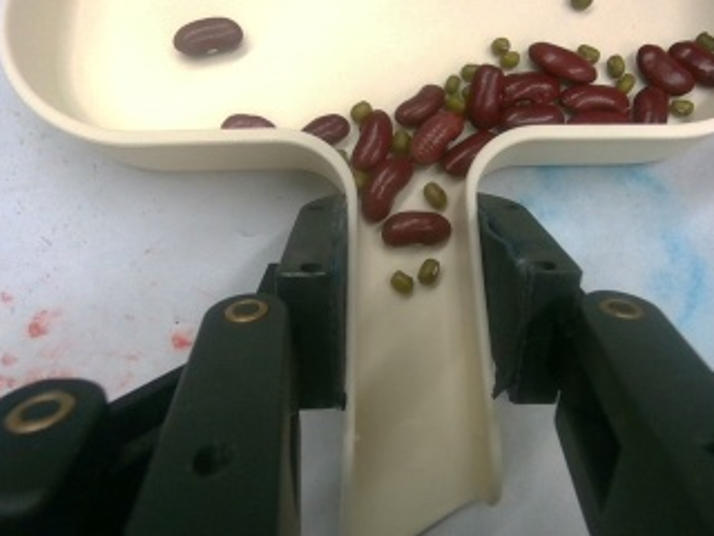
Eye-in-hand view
The dustpan near (402, 445) is at a depth of 3.7 inches.
From the viewpoint of this photo, the beans near (534, 90) is 4.5 inches away.
The segment joining the beans near (534, 90) and pixel (674, 110) has a length of 1.4 inches.
Of pixel (391, 418) and pixel (286, 27), the camera is closer to pixel (391, 418).
The range from the camera to pixel (436, 302) is 4.1 inches.
Depth comparison of pixel (534, 139) and pixel (52, 246): the farther is pixel (52, 246).
Pixel (576, 414) lies at roughly 2.7 inches from the camera.
